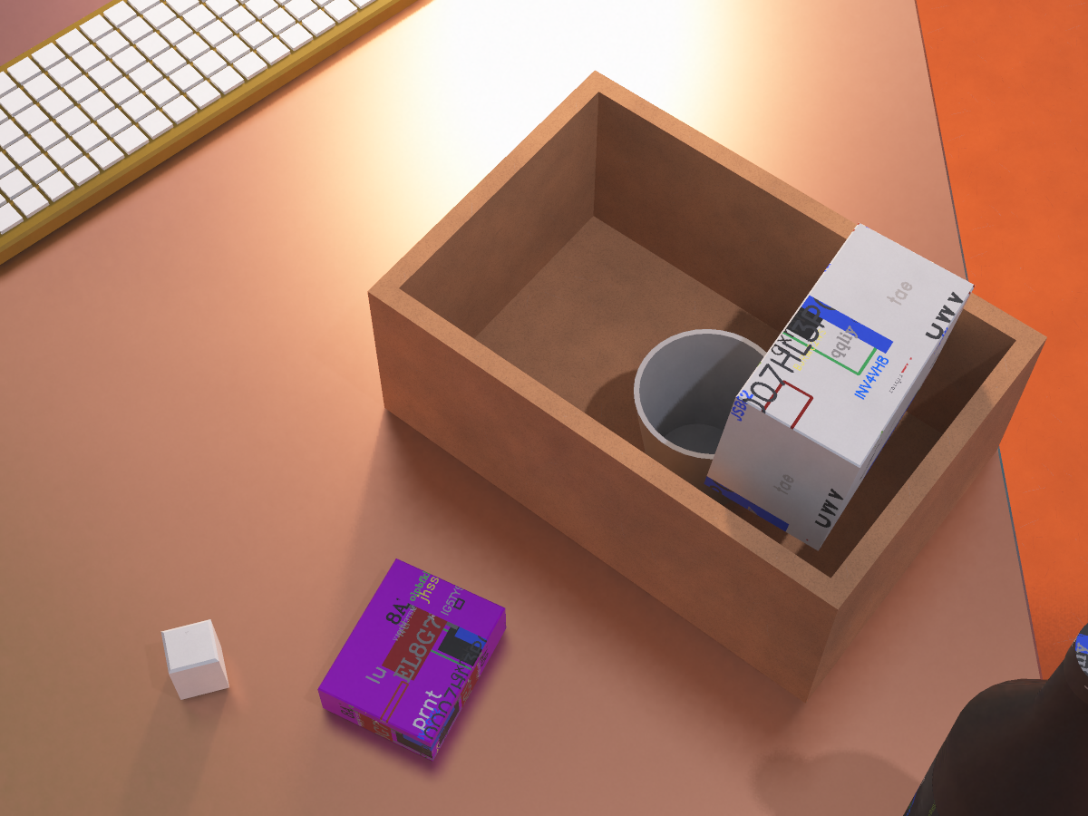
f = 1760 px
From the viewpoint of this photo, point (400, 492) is 101 centimetres away.
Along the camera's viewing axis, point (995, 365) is 95 centimetres out.
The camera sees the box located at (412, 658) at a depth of 93 centimetres.
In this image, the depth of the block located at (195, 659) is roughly 92 centimetres.
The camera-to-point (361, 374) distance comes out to 105 centimetres.
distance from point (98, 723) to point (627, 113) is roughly 45 centimetres
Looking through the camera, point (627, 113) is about 101 centimetres away.
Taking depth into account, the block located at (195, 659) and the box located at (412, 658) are 11 centimetres apart.
